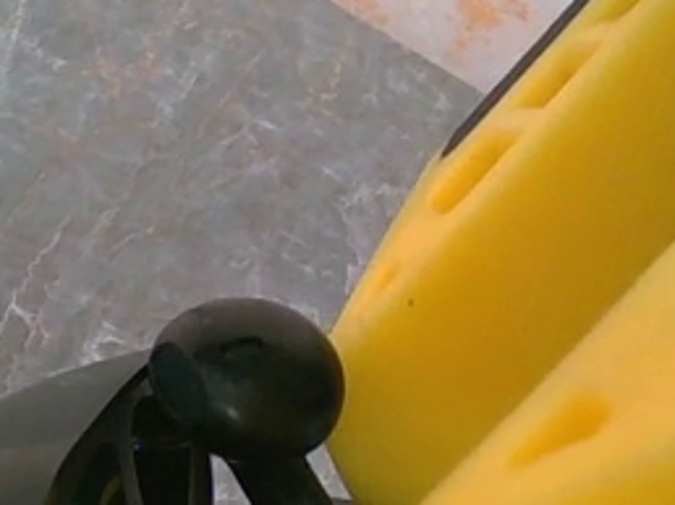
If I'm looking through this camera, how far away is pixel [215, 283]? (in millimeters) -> It's 399 millimeters away.
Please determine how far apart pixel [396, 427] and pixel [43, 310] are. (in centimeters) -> Looks like 28.3 centimeters.
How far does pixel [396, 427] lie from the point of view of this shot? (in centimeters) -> Pixel [396, 427] sits about 9.1 centimeters away.
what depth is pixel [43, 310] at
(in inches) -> The camera is 13.9 inches from pixel [43, 310].
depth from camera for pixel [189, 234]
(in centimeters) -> Its depth is about 41.7 centimeters.
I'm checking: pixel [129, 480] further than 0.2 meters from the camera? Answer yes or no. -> no
